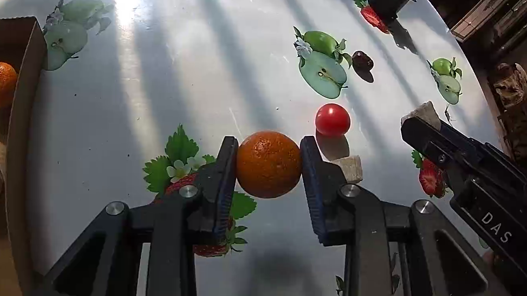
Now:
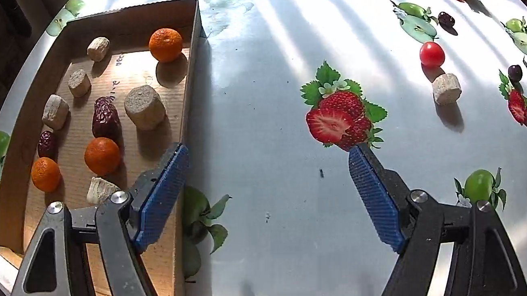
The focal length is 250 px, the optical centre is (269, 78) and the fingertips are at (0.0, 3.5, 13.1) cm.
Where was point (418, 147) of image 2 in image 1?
[291, 249]
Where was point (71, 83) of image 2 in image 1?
out of view
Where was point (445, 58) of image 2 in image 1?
[350, 124]
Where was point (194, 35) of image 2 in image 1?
[19, 81]
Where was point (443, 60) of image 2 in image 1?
[346, 128]
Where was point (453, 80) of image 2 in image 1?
[355, 168]
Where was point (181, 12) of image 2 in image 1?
[21, 36]
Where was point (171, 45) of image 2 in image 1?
[2, 91]
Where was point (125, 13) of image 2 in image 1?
out of view
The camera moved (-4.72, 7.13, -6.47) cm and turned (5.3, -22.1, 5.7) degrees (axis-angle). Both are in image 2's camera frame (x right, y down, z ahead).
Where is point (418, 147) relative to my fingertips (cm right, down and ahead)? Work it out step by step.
Match in image 1: (291, 249)
Lens distortion: too large to triangulate
Estimated depth ≈ 18.6 cm
Right of the camera ≈ 13.2 cm
Down from the camera ≈ 6.1 cm
Offset = (right, down, depth) − fingertips = (13.2, 6.1, 18.6) − (0.0, 3.5, 13.1) = (13.2, 2.6, 5.5) cm
Between the fingers? no
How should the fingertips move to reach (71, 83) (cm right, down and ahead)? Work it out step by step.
Match in image 1: out of view, so can't triangulate
Estimated depth ≈ 20.8 cm
Right of the camera ≈ -21.6 cm
Down from the camera ≈ 0.6 cm
Offset = (right, down, depth) − fingertips = (-21.6, 0.6, 20.8) − (0.0, 3.5, 13.1) = (-21.6, -2.9, 7.7) cm
Between the fingers? no
